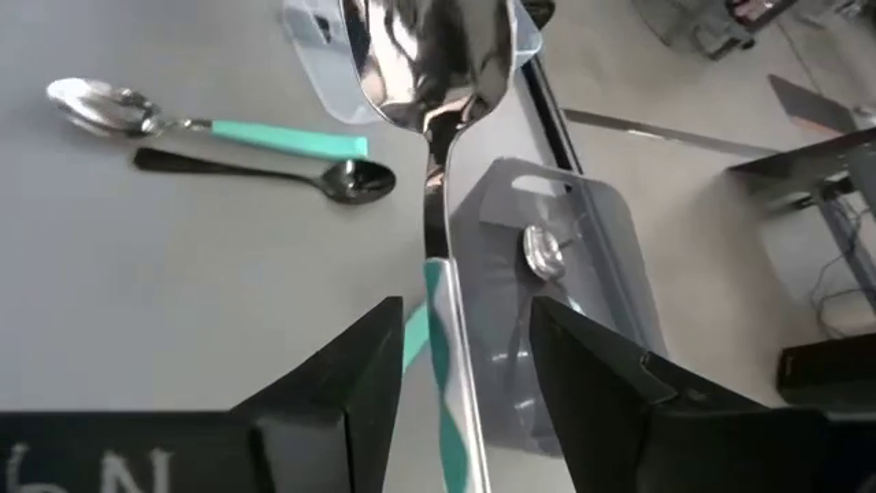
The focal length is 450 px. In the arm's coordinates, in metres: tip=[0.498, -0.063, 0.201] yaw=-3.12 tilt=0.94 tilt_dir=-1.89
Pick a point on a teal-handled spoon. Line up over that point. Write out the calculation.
Teal-handled spoon: pixel (111, 110)
Going straight down, the gripper lands at: (315, 416)
Offset right in the picture ≈ -0.151 m
Offset up in the picture ≈ 0.161 m
Picture right, in the arm's axes = (cos(yaw), sin(yaw)) = (cos(-3.12), sin(-3.12)) = (-1.000, -0.022)
Picture up, in the arm's axes = (-sin(yaw), cos(yaw)) = (0.022, -1.000)
Move = offset right × picture right + offset up × picture up = -0.151 × (-1.000, -0.022) + 0.161 × (0.022, -1.000) = (0.155, -0.158) m
Target = tip + move = (0.498, -0.063) + (0.155, -0.158) = (0.653, -0.221) m
Length of the move = √(0.155² + (-0.158)²) = 0.221 m
Already lined up (within 0.02 m)? 0.221 ≥ 0.02, so no
